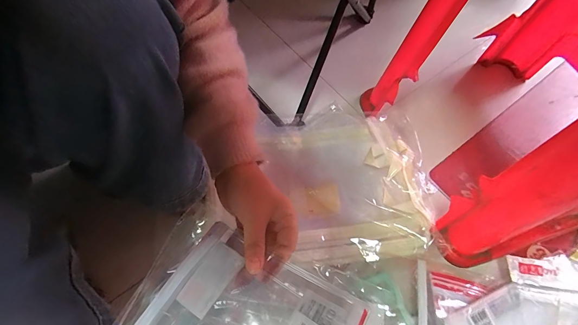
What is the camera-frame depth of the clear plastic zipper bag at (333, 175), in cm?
54.9
